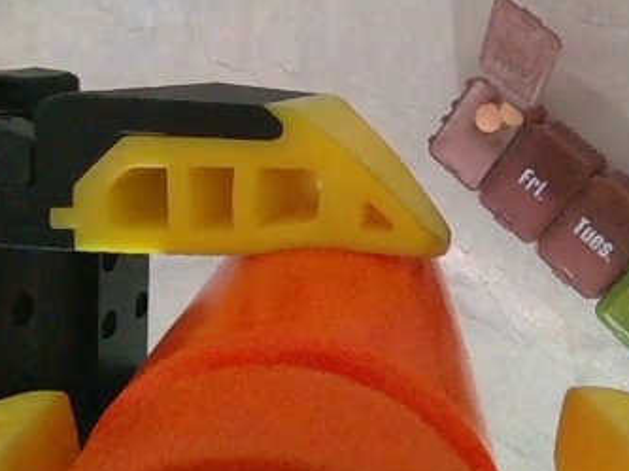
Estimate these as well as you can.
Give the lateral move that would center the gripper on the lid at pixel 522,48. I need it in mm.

Right: 72 millimeters

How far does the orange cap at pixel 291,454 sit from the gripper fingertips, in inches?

1.3 inches

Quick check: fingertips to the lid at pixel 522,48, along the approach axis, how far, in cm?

17.0 centimeters

